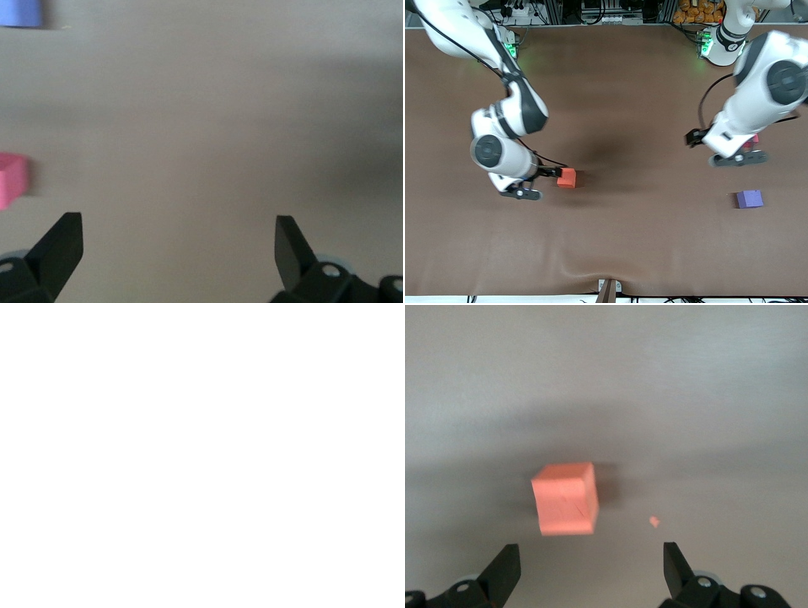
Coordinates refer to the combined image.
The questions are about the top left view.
<question>What planar move lines the claw up with the purple-blue cube at pixel (0,0), no forward motion? Reply in plain English.</question>
<answer>I'd say 22.7 centimetres left and 17.2 centimetres up.</answer>
<question>What's the depth to the purple-blue cube at pixel (0,0)? Reply in plain English.</question>
<answer>Maybe 38.4 centimetres.</answer>
